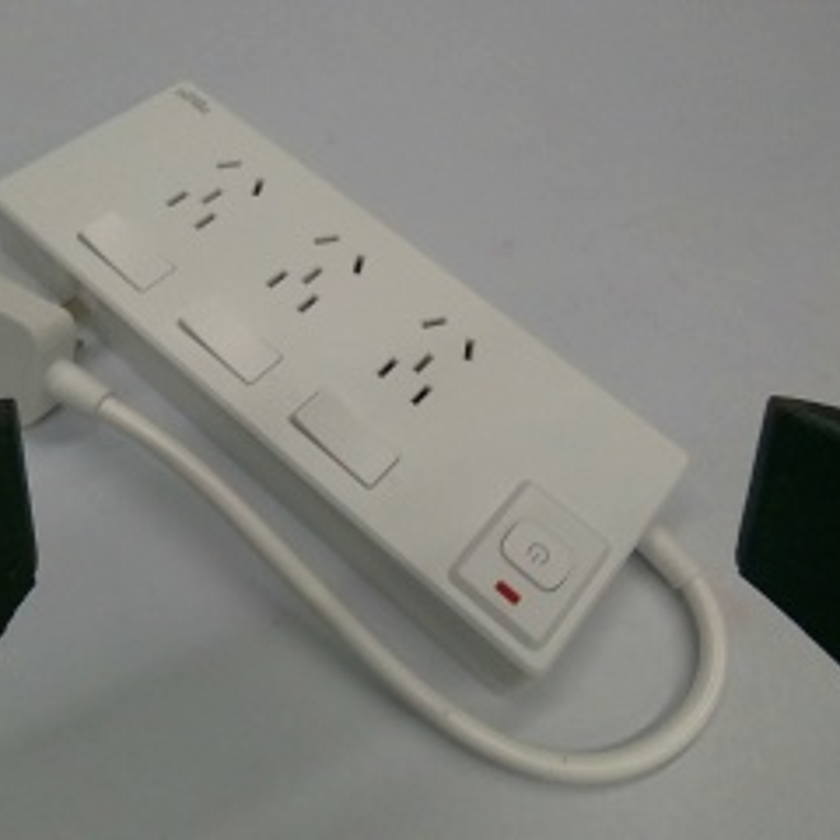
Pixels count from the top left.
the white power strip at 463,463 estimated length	8.3 inches.
